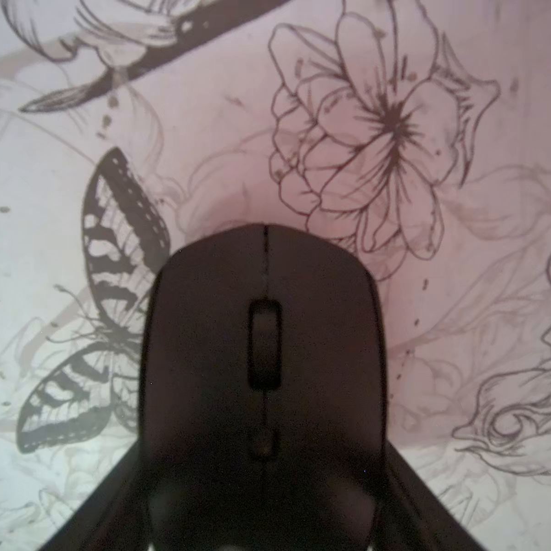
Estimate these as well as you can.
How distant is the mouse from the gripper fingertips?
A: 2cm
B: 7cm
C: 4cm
C
